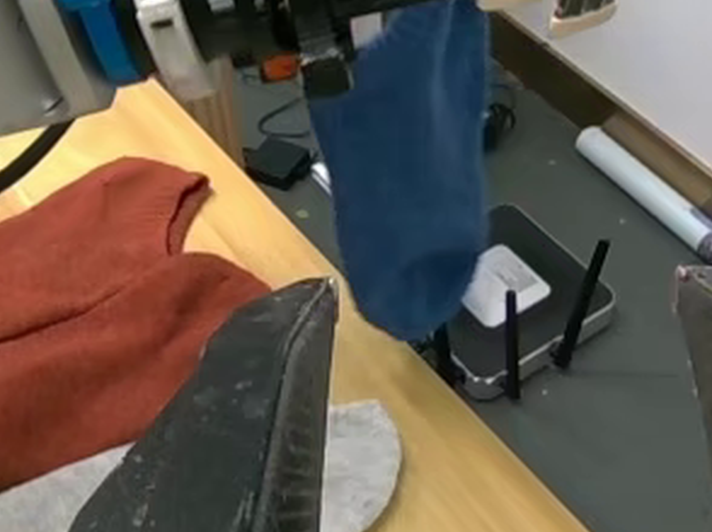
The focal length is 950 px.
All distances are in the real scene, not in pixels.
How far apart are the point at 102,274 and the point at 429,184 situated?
0.615ft

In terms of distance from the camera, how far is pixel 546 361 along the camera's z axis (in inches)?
47.14

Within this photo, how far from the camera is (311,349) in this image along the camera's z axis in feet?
0.29

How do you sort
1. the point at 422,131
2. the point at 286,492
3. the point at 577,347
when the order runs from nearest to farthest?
the point at 286,492 → the point at 422,131 → the point at 577,347

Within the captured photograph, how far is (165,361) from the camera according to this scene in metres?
0.45

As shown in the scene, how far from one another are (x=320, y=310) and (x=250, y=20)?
17.6cm

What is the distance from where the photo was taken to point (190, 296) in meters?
0.47

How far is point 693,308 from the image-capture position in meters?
0.10

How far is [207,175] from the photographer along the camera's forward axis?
1.759 feet

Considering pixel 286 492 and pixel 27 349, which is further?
pixel 27 349

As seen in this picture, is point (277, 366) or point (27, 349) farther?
point (27, 349)

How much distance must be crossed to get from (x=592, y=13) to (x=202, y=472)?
25.0 centimetres

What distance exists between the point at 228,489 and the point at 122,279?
0.43 metres

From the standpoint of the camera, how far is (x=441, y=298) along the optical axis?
44.8 centimetres

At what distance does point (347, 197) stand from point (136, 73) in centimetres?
14.8

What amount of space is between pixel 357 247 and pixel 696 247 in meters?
0.99

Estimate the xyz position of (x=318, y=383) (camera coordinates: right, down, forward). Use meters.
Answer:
(-0.003, 0.011, 0.091)

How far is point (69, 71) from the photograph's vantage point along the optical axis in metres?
0.26

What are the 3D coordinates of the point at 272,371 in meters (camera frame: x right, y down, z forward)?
(-0.007, 0.008, 0.079)

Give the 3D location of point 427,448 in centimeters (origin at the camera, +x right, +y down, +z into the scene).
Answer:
(3.2, 7.9, 41.9)

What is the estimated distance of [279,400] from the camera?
0.08 metres

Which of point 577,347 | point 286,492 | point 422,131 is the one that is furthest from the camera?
point 577,347
